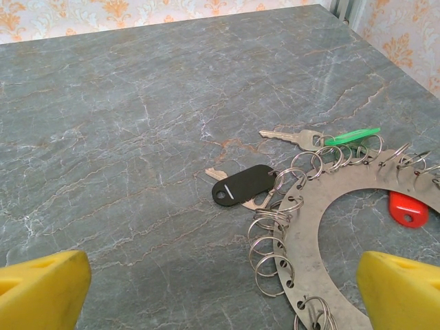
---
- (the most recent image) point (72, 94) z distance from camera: 0.278 m.
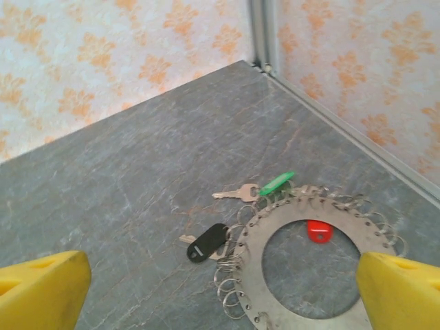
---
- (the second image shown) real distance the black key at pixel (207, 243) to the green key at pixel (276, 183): 0.096 m.
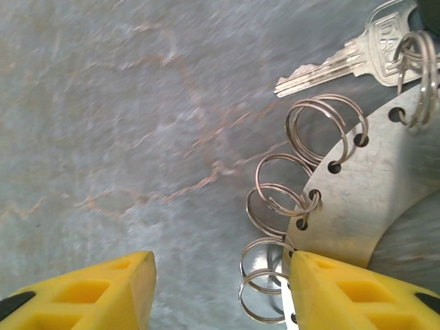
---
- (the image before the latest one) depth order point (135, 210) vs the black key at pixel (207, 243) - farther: Point (135, 210).
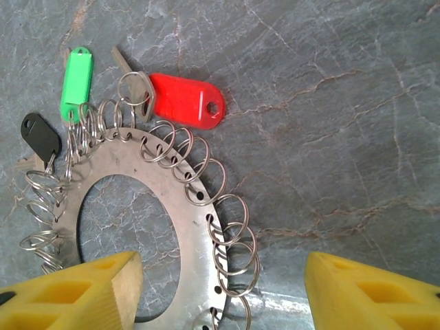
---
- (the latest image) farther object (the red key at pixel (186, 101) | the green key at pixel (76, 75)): The green key.
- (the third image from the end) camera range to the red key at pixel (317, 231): 0.255 m.
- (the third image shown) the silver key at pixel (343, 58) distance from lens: 0.088 m.
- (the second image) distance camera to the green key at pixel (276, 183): 0.290 m.
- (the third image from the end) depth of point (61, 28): 0.374 m.
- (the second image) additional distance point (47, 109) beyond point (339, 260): 0.194 m.
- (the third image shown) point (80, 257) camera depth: 0.206 m.
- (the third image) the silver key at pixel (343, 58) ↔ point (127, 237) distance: 0.150 m.
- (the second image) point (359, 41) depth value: 0.323 m.
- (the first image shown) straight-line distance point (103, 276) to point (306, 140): 0.175 m.
